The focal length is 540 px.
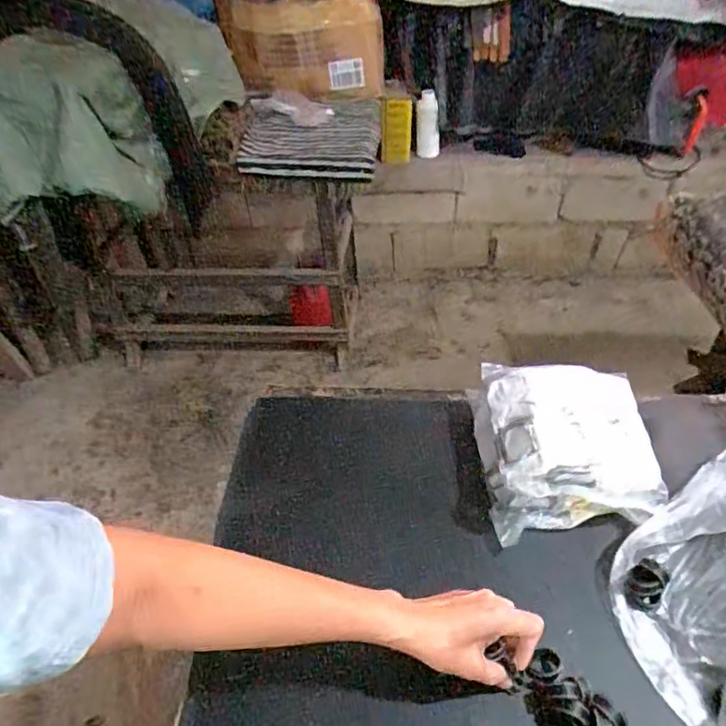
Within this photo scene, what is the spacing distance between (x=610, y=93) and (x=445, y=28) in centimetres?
60.2

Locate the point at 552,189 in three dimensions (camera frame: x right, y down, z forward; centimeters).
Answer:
(70.8, -63.8, 202.3)

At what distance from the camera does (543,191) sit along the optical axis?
2.033m

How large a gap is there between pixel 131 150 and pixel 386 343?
978 mm

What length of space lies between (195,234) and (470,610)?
1696 mm

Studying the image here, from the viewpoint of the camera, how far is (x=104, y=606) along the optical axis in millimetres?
291

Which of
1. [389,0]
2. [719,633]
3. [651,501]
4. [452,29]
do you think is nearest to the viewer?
[719,633]

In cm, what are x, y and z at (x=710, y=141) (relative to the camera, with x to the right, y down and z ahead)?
(130.3, -82.1, 202.0)

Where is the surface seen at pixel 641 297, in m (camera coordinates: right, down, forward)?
(1.131, -0.257, 2.153)

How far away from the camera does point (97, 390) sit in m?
1.962

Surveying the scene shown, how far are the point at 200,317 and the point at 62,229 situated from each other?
1.594ft

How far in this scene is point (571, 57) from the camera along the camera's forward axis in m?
1.795

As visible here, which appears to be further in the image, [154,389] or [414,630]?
[154,389]

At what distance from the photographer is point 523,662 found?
438mm

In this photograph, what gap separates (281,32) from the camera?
1654 mm

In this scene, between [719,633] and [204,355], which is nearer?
[719,633]

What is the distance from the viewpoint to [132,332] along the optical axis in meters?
2.027

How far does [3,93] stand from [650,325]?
219.7cm

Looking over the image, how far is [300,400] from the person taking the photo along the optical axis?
738 mm

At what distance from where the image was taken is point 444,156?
6.505 ft

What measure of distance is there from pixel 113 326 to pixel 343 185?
109.6cm

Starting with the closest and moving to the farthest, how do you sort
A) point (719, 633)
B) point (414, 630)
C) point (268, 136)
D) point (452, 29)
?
point (414, 630)
point (719, 633)
point (268, 136)
point (452, 29)
